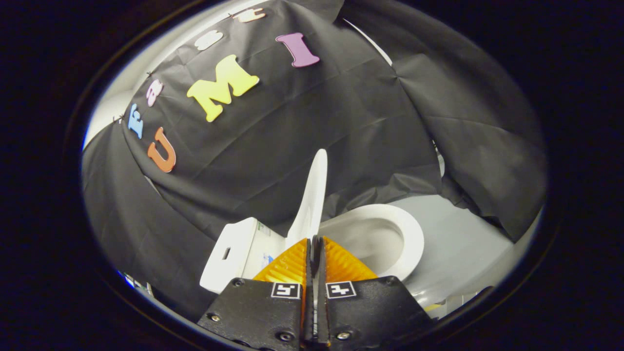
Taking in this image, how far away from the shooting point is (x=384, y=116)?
30.97 inches

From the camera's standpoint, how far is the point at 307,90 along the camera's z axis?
0.727 metres

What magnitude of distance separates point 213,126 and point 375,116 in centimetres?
96.3

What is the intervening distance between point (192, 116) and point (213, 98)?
198mm

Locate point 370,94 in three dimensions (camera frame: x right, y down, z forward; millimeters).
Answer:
(298, -530, 717)

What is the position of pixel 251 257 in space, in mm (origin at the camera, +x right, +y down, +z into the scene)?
(-206, 291, 407)

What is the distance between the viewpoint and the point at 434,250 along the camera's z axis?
497 mm

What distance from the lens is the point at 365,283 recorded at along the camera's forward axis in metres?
0.066

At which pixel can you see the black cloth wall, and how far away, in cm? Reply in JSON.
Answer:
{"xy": [293, 146], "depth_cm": 89.6}

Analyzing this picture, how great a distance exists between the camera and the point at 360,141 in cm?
92.6

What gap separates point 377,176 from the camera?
40.94 inches

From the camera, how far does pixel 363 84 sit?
68.3 cm

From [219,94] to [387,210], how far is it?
104.0 cm

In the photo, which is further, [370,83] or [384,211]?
[370,83]

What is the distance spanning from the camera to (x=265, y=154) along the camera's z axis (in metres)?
0.898

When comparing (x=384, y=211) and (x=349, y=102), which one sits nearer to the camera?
(x=384, y=211)

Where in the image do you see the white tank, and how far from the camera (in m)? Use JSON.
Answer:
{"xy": [234, 253], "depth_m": 0.399}

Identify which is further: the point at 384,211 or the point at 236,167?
the point at 236,167

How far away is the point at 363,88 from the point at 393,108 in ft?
0.700

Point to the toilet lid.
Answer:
[312, 195]
